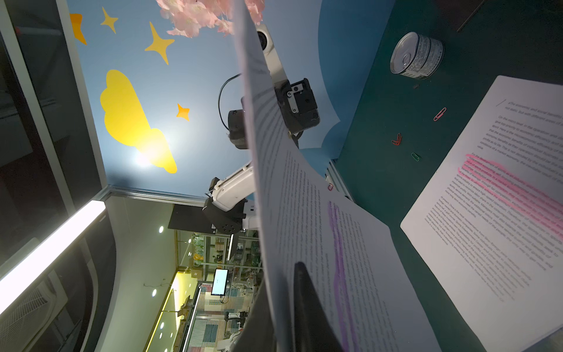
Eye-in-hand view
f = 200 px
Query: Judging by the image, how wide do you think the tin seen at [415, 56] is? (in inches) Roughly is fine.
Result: about 4 inches
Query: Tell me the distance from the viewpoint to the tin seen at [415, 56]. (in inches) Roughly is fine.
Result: about 15 inches
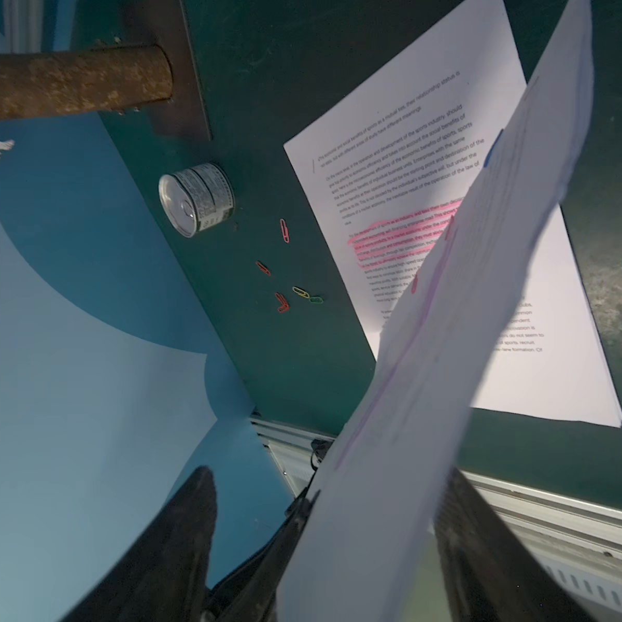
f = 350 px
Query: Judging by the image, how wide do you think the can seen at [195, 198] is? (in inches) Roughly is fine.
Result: about 4 inches
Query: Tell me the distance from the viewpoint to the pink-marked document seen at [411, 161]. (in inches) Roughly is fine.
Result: about 11 inches
